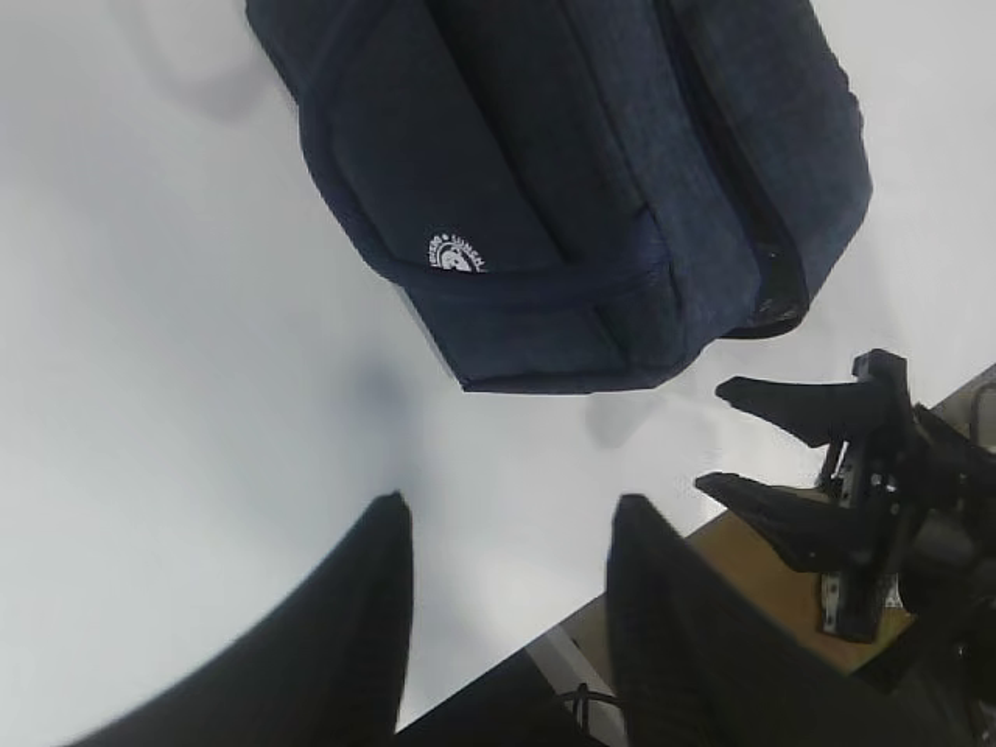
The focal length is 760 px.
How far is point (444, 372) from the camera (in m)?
0.413
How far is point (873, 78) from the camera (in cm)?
57.8
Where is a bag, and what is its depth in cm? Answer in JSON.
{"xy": [599, 187], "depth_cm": 24.9}
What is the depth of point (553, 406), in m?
0.447
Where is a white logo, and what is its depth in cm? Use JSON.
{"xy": [452, 252], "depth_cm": 29.6}
